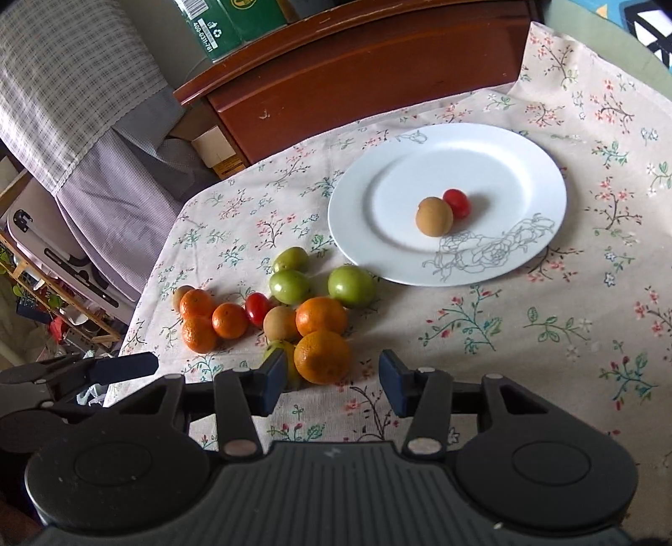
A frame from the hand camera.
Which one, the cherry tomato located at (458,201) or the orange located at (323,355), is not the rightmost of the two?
The orange
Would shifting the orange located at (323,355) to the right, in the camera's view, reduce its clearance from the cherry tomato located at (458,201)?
Yes
